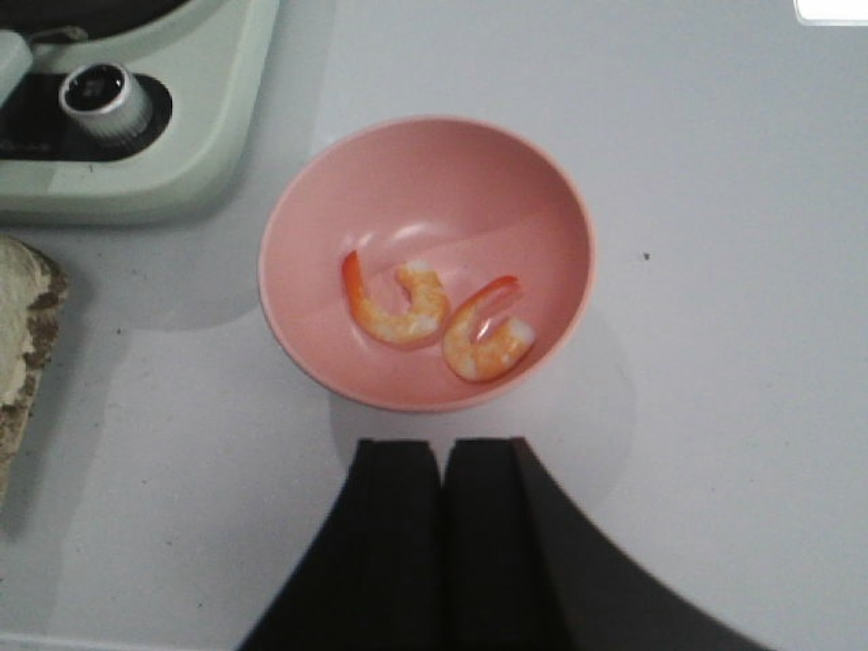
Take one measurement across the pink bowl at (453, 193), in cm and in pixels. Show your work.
Real size: about 13.4 cm
Edge pixels: (259, 264), (593, 264)
Size in the image = 593 - 259 = 334 px
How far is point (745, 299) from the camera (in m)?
0.310
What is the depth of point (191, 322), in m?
0.328
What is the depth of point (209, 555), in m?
0.281
